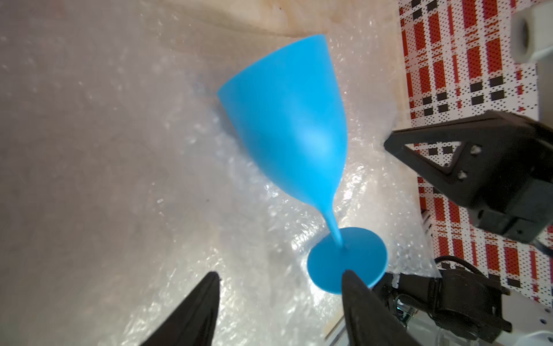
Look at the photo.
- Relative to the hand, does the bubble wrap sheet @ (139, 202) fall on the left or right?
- left
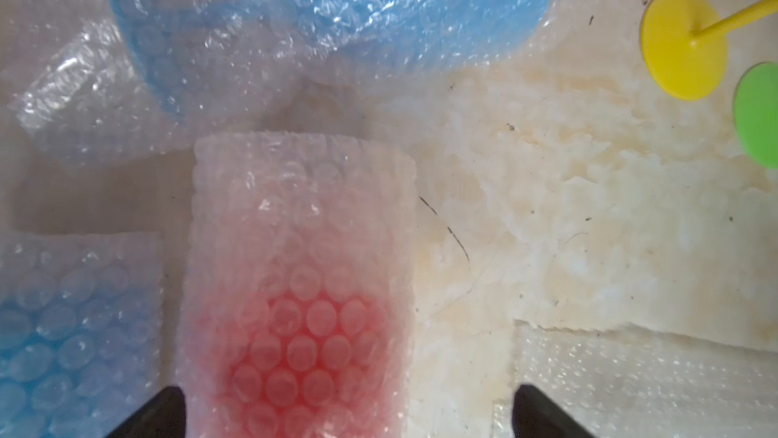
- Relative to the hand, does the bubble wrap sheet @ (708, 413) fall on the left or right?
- right
